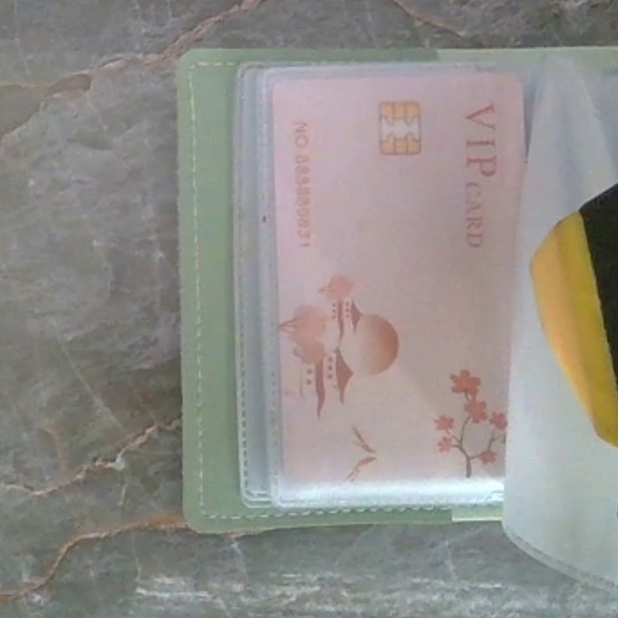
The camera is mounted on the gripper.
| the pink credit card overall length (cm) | 9.1 |
